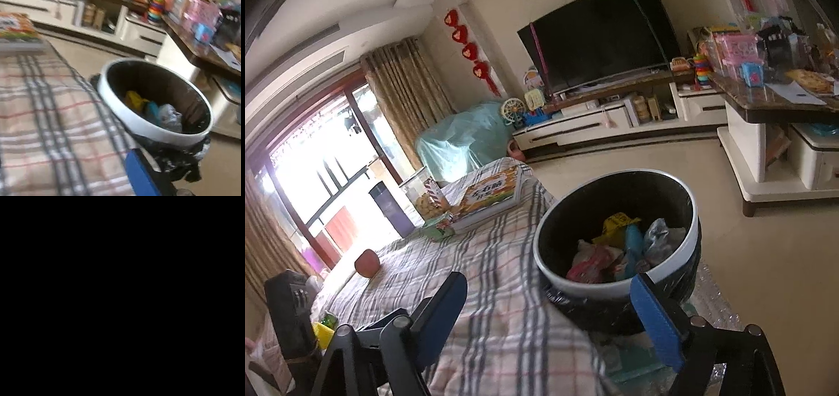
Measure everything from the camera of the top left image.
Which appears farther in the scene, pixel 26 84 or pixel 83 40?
pixel 83 40

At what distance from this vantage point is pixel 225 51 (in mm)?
1118

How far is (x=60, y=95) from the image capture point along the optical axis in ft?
0.888

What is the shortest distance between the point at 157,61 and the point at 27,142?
1363 mm

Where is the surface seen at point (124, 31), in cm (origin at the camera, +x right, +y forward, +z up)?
(4.9, 165.3, 52.9)

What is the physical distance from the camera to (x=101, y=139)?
24.6 centimetres

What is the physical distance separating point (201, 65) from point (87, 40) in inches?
41.95

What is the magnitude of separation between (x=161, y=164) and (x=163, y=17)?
130.0 centimetres

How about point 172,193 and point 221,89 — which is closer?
point 172,193

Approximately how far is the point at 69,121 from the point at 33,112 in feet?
0.150

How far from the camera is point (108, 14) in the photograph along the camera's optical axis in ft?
5.669

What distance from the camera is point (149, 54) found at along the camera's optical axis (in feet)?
5.722

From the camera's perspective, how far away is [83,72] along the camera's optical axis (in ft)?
4.445

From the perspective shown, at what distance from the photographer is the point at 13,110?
0.753ft

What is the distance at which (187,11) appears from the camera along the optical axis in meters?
1.149

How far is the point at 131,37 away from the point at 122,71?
53.45 inches

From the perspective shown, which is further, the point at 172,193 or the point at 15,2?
the point at 15,2

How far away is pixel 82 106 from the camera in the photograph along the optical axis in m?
0.266

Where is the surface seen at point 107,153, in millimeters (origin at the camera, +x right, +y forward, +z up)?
(-13, 232, -62)

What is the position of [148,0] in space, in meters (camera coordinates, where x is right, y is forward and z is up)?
(0.261, 1.600, 0.780)

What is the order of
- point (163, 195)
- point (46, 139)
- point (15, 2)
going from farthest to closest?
point (15, 2) > point (46, 139) > point (163, 195)

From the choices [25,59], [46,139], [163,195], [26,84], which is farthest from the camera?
[25,59]

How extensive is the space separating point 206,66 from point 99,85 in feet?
2.473
